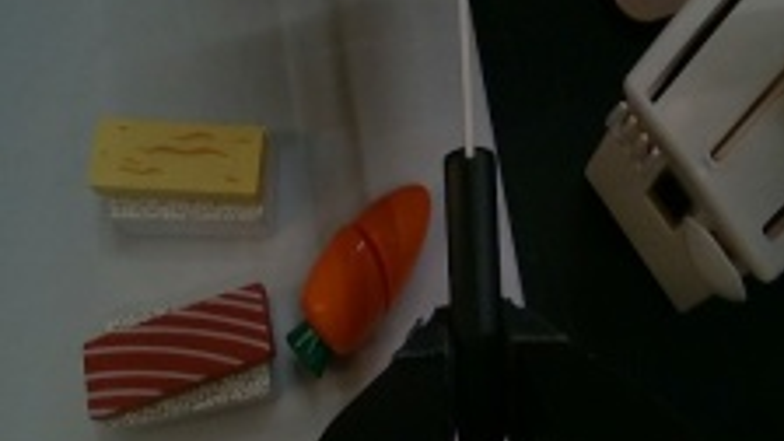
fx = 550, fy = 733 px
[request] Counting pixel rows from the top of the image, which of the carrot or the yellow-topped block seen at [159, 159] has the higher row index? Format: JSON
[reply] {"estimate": "the carrot"}
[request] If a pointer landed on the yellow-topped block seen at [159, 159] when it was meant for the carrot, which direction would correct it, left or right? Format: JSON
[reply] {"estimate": "right"}
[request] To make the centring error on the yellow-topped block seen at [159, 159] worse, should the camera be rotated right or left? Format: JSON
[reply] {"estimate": "right"}
